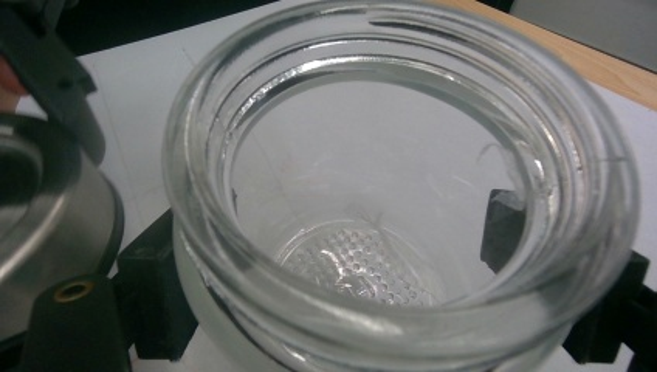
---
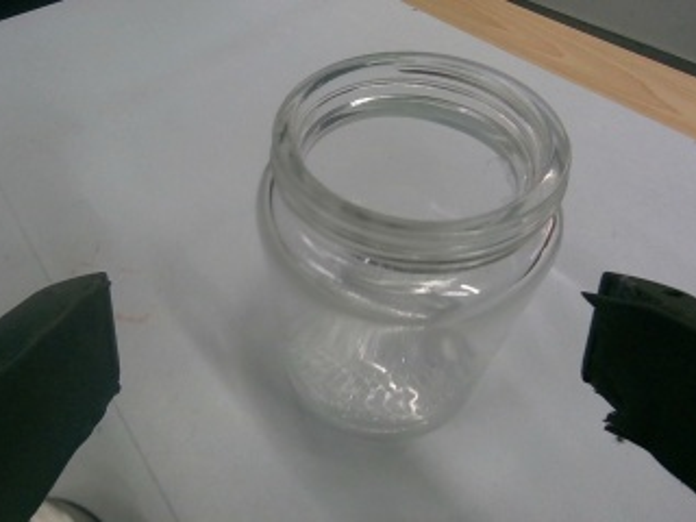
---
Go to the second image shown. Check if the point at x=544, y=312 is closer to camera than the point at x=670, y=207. yes
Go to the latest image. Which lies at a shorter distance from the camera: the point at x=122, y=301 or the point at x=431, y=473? the point at x=431, y=473
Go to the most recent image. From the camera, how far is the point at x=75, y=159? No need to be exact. approx. 24 cm
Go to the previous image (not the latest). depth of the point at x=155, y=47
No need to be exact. approx. 39 cm
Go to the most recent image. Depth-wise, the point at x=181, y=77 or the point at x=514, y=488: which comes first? the point at x=514, y=488
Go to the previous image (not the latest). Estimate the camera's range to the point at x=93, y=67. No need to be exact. approx. 36 cm
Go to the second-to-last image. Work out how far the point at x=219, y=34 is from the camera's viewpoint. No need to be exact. approx. 40 cm
